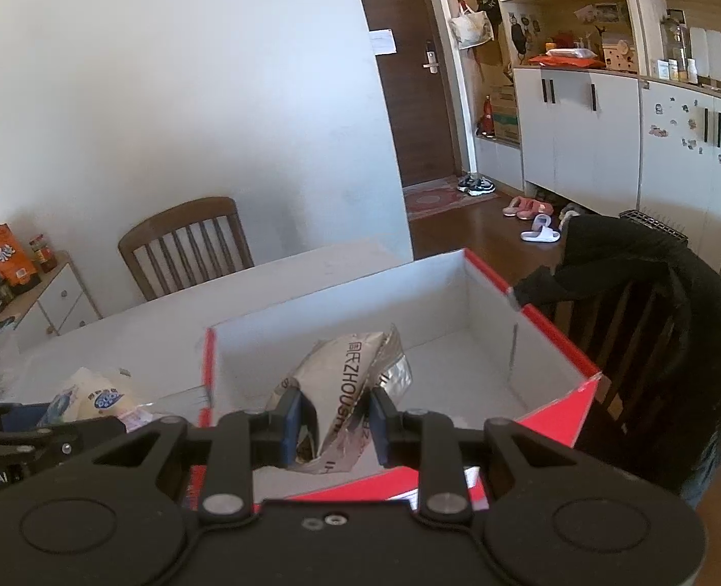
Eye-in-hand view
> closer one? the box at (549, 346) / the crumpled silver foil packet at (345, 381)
Closer: the crumpled silver foil packet
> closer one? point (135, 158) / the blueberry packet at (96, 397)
Closer: the blueberry packet at (96, 397)
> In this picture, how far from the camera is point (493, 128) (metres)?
Approximately 2.53 m.
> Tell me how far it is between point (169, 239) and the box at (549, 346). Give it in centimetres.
~129 cm
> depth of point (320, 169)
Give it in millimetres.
It's about 1282 mm away.
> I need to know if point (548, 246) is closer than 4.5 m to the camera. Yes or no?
Yes
